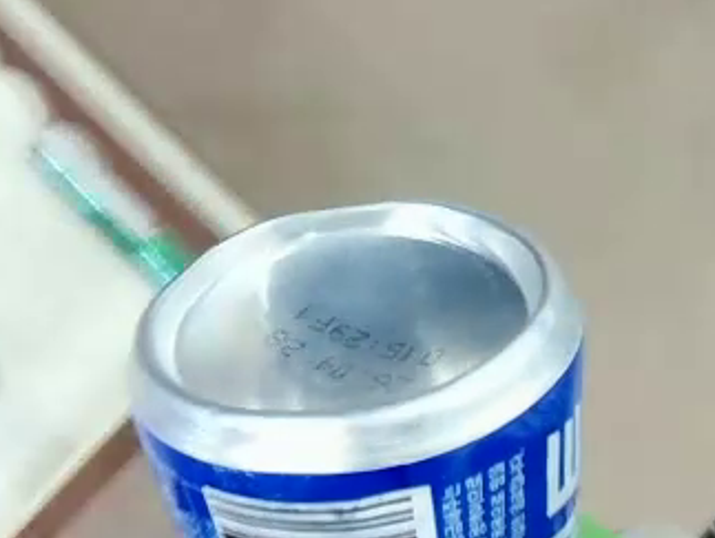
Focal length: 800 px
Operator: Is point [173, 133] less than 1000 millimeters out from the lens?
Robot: Yes
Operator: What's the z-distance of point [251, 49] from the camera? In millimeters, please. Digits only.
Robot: 450
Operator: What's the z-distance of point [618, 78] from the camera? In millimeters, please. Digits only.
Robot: 469
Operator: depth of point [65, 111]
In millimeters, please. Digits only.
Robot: 256
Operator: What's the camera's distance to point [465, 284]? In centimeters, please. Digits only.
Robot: 9.6
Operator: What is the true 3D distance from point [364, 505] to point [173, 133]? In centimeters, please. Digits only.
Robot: 39.9
